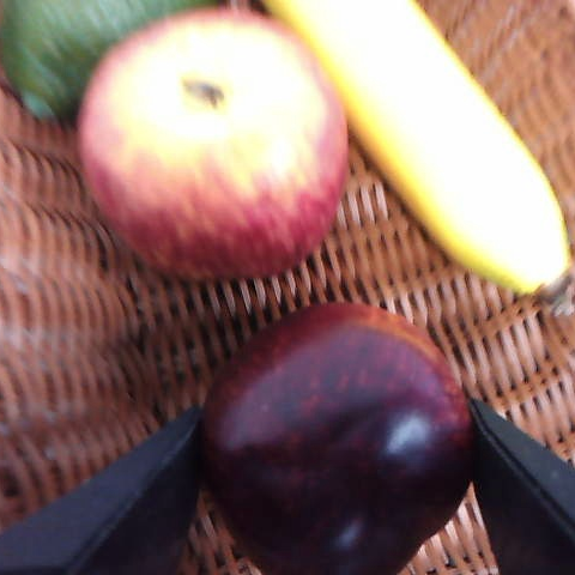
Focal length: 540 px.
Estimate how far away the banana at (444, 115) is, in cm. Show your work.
Physical size ≈ 3.9 cm
Opposite edges: (378, 165), (481, 88)
Size in pixels = √((481 − 378)² + (165 − 88)²) = 129 px
Distance from the camera = focal length × physical size ÷ size in pixels = 540 × 3.9 ÷ 129 = 16.3 cm
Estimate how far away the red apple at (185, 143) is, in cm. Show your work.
Physical size ≈ 6.7 cm
Opposite edges: (79, 143), (346, 143)
Size in pixels = 346 − 79 = 267 px
Distance from the camera = focal length × physical size ÷ size in pixels = 540 × 6.7 ÷ 267 = 13.6 cm
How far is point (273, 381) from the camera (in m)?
0.105
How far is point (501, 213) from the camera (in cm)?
15.3
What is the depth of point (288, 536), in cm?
9.7
